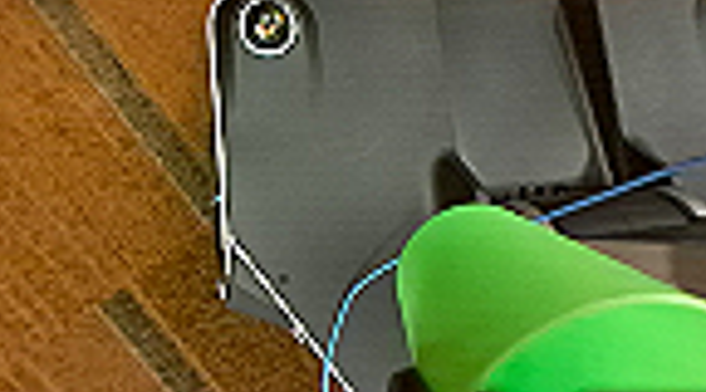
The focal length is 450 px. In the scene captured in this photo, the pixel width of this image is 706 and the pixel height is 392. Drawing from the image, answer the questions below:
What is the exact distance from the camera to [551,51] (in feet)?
1.666

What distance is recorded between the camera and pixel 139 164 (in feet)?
2.153

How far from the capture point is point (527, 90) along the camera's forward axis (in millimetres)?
496

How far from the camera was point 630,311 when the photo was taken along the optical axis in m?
0.152

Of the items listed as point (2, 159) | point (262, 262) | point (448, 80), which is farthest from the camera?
point (2, 159)

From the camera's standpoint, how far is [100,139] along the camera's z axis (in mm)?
646

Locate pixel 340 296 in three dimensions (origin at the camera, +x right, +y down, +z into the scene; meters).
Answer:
(-0.011, 0.092, 0.407)

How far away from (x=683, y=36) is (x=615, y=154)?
0.533ft

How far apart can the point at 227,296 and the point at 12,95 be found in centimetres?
48.9

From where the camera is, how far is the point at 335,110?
0.431 m

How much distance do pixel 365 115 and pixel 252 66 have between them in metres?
0.117

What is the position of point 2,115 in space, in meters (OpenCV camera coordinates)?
(-0.500, -0.116, 0.622)

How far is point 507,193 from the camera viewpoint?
475mm

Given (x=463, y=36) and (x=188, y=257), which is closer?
(x=463, y=36)

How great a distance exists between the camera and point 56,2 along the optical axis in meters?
0.632

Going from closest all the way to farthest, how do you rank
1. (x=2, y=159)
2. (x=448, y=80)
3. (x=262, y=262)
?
1. (x=262, y=262)
2. (x=448, y=80)
3. (x=2, y=159)

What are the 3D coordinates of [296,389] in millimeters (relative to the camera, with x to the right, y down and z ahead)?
(-90, 310, 708)

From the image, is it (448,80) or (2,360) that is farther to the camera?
(2,360)

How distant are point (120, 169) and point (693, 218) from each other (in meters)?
0.684

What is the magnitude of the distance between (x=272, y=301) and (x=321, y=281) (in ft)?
0.160

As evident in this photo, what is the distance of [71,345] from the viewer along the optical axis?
644 millimetres

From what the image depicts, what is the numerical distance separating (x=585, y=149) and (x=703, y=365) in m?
0.411

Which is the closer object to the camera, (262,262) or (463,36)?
(262,262)
